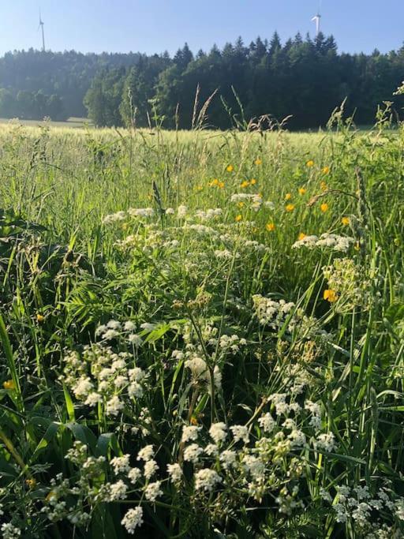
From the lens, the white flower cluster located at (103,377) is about 643 mm away.
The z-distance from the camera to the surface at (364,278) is 685 mm.
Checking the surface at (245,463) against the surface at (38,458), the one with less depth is the surface at (245,463).
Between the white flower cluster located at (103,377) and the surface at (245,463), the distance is 159 mm.
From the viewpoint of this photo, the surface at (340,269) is 713 mm away.
